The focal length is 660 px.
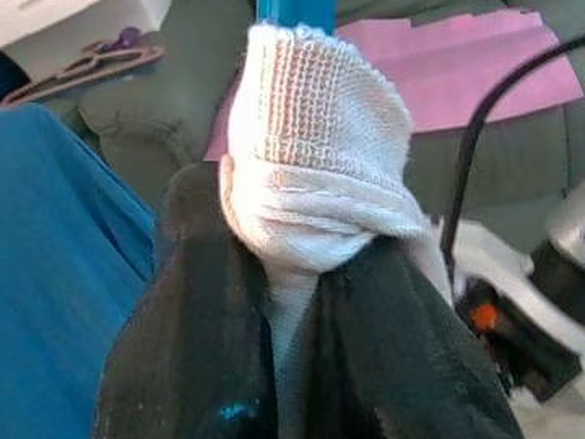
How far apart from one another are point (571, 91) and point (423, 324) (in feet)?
3.057

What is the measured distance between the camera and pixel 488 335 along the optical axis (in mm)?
329

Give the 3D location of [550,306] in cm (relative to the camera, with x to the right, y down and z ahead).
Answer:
(11.8, 3.9, 31.8)

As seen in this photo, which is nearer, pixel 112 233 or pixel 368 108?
pixel 368 108

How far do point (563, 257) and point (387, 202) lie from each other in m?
0.269

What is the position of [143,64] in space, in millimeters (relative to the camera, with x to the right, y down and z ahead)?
(-265, -276, 1119)

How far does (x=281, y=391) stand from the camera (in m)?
0.072

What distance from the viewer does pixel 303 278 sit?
0.229 ft

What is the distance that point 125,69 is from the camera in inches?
44.18

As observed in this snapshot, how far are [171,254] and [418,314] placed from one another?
2.6 cm

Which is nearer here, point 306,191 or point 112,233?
point 306,191

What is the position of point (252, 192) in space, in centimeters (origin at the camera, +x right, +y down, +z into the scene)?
(-0.4, -0.3, 6.9)

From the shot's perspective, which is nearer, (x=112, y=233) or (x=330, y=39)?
(x=330, y=39)

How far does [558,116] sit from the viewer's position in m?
0.977

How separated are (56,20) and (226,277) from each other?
3.998ft

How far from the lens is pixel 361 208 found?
7.2 cm

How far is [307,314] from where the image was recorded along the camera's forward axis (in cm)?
7.0

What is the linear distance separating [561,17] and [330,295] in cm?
118.9

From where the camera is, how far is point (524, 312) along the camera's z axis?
32.0cm

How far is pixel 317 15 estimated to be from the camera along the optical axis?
7.4cm

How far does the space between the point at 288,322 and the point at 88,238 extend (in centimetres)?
82.1
